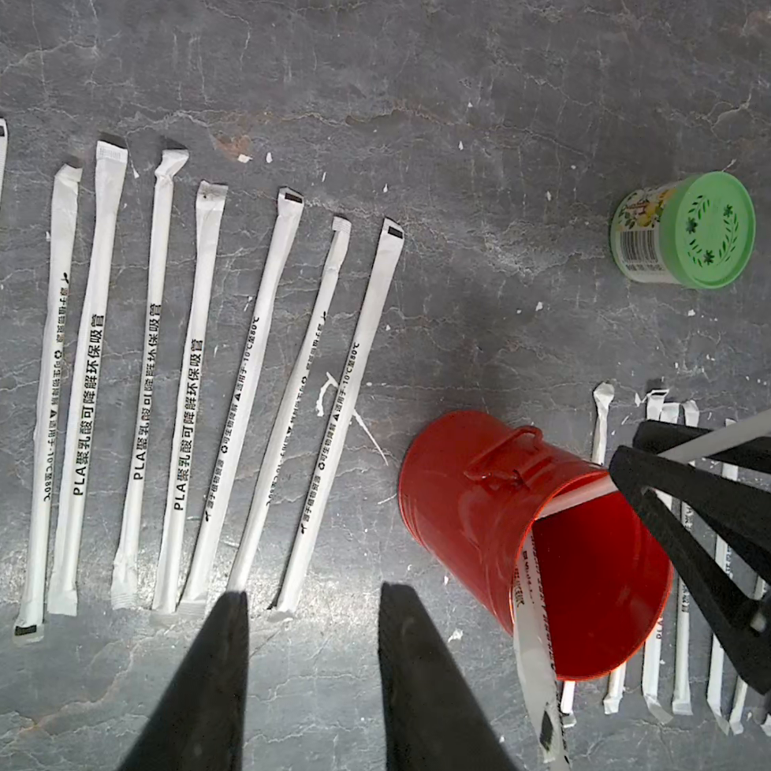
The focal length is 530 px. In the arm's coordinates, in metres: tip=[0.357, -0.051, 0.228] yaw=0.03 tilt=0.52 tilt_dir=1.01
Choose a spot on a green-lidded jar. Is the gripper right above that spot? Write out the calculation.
Green-lidded jar: at (687, 240)
Where the gripper would land: (200, 405)
Gap right in the image ≈ 0.291 m
Gap up in the image ≈ 0.088 m
Image right, in the arm's axes = (cos(yaw), sin(yaw)) = (cos(0.03), sin(0.03)) = (1.000, 0.030)
Image up, in the arm's axes = (-sin(yaw), cos(yaw)) = (-0.030, 1.000)
Move = gap right × image right + gap up × image up = 0.291 × (1.000, 0.030) + 0.088 × (-0.030, 1.000) = (0.288, 0.097) m
New position = tip + move = (0.357, -0.051) + (0.288, 0.097) = (0.645, 0.046) m
Length of the move = √(0.288² + 0.097²) = 0.304 m
Lined up (within 0.02 m)? 0.304 ≥ 0.02, so no
